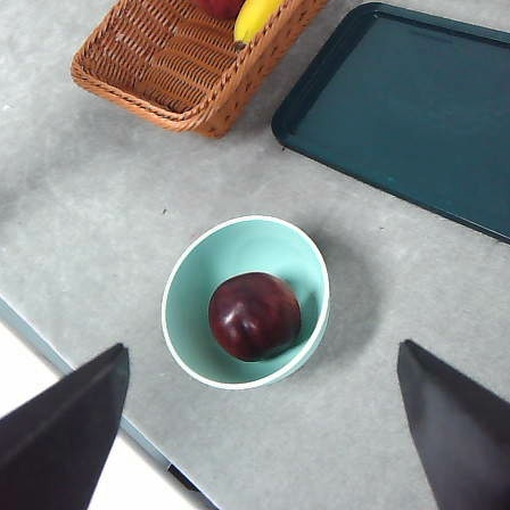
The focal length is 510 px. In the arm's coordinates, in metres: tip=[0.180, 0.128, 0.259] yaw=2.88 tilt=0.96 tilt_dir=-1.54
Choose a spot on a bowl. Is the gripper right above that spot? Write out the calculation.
Bowl: pixel (188, 282)
Going straight down, the gripper lands at: (408, 467)
Offset right in the picture ≈ -0.138 m
Offset up in the picture ≈ 0.127 m
Picture right, in the arm's axes = (cos(yaw), sin(yaw)) = (cos(2.88), sin(2.88)) = (-0.966, 0.259)
Picture up, in the arm's axes = (-sin(yaw), cos(yaw)) = (-0.259, -0.966)
Move = offset right × picture right + offset up × picture up = -0.138 × (-0.966, 0.259) + 0.127 × (-0.259, -0.966) = (0.100, -0.158) m
Target = tip + move = (0.180, 0.128) + (0.100, -0.158) = (0.280, -0.030) m
Length of the move = √(0.100² + (-0.158)²) = 0.187 m
Lined up (within 0.02 m)? 0.187 ≥ 0.02, so no
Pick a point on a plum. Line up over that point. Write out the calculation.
Plum: pixel (254, 315)
Going straight down, the gripper lands at: (408, 467)
Offset right in the picture ≈ -0.078 m
Offset up in the picture ≈ 0.086 m
Picture right, in the arm's axes = (cos(yaw), sin(yaw)) = (cos(2.88), sin(2.88)) = (-0.966, 0.259)
Picture up, in the arm's axes = (-sin(yaw), cos(yaw)) = (-0.259, -0.966)
Move = offset right × picture right + offset up × picture up = -0.078 × (-0.966, 0.259) + 0.086 × (-0.259, -0.966) = (0.053, -0.103) m
Target = tip + move = (0.180, 0.128) + (0.053, -0.103) = (0.233, 0.025) m
Length of the move = √(0.053² + (-0.103)²) = 0.116 m
Lined up before moving (within 0.02 m)? 0.116 ≥ 0.02, so no
